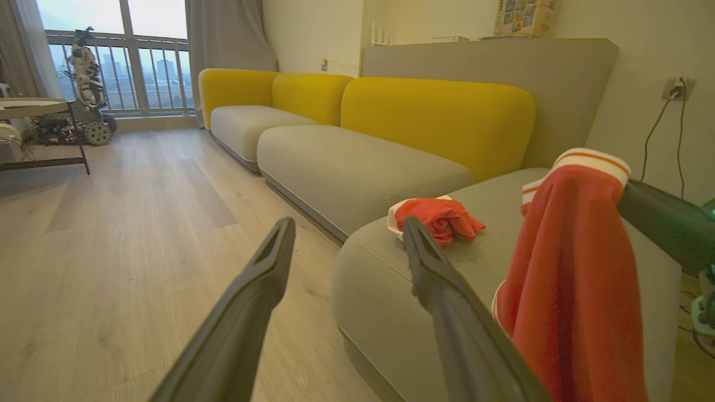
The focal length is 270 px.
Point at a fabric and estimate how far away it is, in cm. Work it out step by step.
Location: (224, 21)
Opposite edges: (190, 63), (274, 55)
Span in pixels = sqrt((274 - 190)^2 + (63 - 55)^2) = 84 px
True span ≈ 92.4 cm
Depth = focal length * true span / span in pixels = 270 * 92.4 / 84 = 297.0 cm
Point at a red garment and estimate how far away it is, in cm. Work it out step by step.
Location: (443, 214)
Opposite edges: (401, 206), (476, 233)
Span in pixels = sqrt((476 - 401)^2 + (233 - 206)^2) = 80 px
True span ≈ 14.5 cm
Depth = focal length * true span / span in pixels = 270 * 14.5 / 80 = 48.9 cm
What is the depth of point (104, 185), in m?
1.563
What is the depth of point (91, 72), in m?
2.260
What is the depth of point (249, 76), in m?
2.584
